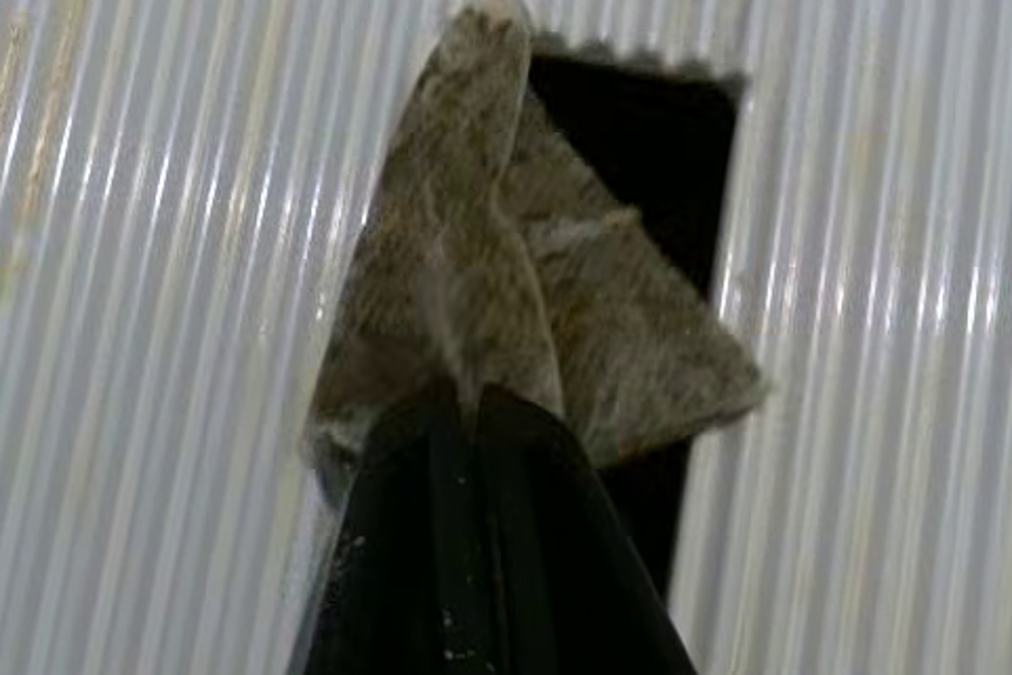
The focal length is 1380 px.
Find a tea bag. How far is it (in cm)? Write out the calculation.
Position in the image: (508, 263)
Edges: (307, 415), (620, 202)
Apparent size = √((620 - 307)² + (415 - 202)²) = 379 px
True size ≈ 3.8 cm
Depth = focal length · true size / apparent size = 1380 · 3.8 / 379 = 13.8 cm
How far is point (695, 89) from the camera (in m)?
0.145
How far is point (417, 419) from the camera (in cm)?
12.3
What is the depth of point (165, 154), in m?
0.142
